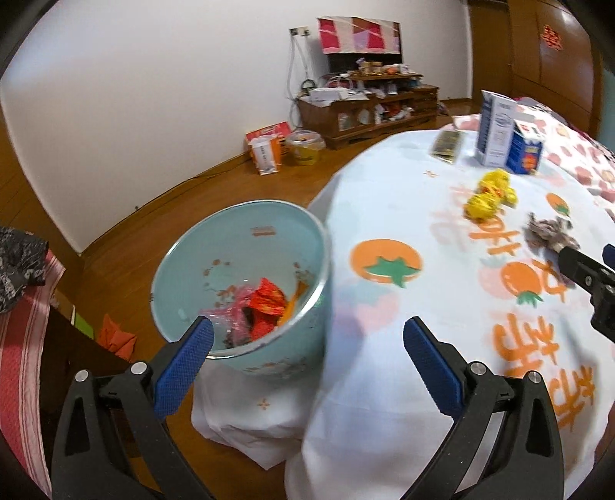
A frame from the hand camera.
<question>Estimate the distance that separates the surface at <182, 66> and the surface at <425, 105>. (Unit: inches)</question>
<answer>around 89.5 in</answer>
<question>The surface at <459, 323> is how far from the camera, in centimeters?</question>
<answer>around 15.1 cm</answer>
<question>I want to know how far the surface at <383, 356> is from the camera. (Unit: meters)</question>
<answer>around 0.148 m</answer>
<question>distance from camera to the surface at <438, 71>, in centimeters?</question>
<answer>around 212.7 cm</answer>
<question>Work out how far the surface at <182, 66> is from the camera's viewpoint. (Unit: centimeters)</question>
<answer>around 113.4 cm</answer>
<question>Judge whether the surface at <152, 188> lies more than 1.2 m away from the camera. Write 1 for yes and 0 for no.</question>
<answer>1</answer>
